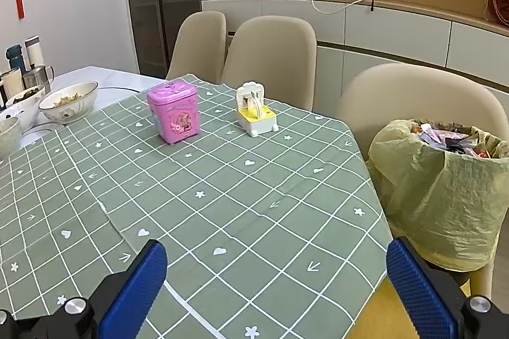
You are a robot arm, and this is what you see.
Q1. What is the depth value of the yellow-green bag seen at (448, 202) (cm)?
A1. Looks like 38.1 cm.

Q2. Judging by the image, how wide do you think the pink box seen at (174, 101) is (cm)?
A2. Something like 7.7 cm.

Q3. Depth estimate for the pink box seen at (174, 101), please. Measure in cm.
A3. Roughly 48.3 cm.

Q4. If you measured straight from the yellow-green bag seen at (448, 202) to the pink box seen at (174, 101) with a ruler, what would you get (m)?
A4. My estimate is 0.454 m.

